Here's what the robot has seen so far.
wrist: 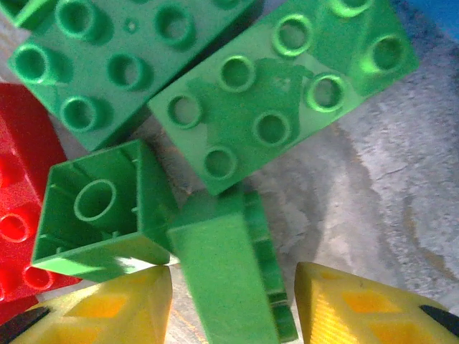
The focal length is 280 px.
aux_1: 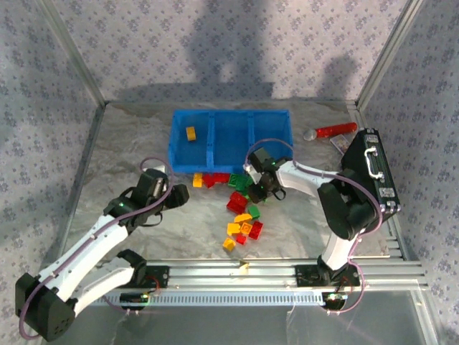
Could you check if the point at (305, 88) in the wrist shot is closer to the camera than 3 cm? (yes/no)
No
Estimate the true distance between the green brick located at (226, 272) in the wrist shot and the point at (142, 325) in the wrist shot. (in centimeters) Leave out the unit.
2.3
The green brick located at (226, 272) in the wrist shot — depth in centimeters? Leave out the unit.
7.0
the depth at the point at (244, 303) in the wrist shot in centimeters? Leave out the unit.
7.3
